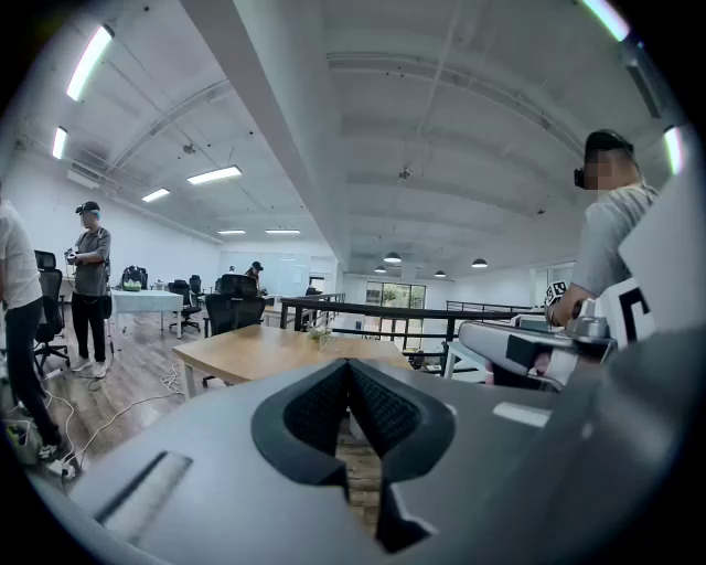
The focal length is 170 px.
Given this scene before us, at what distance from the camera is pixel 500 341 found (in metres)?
0.094

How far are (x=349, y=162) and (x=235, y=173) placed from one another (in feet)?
7.115

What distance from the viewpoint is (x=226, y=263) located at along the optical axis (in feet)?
18.146

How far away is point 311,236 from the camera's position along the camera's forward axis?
6145 mm

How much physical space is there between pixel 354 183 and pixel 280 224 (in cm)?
357.4

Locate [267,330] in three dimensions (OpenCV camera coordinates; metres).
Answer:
(-0.693, 0.413, 1.264)

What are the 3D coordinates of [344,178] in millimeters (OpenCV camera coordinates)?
(-149, -2334, 3434)

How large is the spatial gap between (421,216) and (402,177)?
3.098 meters

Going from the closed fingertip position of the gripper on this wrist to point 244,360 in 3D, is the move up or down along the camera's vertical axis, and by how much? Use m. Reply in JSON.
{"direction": "down", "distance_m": 0.331}

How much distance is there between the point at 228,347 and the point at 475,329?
1.082 m

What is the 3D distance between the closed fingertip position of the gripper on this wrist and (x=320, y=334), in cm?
114.6

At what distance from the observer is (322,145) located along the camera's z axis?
1608 mm

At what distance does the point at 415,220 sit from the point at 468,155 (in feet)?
9.326

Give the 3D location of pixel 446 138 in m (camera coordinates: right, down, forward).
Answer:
(1.565, -2.350, 2.021)

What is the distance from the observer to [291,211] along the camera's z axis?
5.333 m

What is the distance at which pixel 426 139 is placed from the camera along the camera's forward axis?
2154mm

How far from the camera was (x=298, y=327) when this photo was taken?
4.711ft

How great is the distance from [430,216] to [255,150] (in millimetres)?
5009

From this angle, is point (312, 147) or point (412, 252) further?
point (412, 252)

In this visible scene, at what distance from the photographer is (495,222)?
427.7 cm

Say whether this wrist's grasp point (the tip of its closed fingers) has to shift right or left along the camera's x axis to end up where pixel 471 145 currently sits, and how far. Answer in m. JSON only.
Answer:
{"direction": "right", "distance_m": 2.041}

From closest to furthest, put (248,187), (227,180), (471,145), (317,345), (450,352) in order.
1. (317,345)
2. (450,352)
3. (471,145)
4. (227,180)
5. (248,187)

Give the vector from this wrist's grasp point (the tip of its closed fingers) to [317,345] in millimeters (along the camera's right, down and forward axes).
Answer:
(-234, 380, 937)

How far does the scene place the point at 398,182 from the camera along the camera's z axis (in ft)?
11.536

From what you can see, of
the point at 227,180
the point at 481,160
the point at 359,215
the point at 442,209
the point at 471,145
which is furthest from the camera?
the point at 359,215

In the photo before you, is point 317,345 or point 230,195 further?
point 230,195

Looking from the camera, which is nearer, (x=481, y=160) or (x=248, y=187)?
(x=481, y=160)
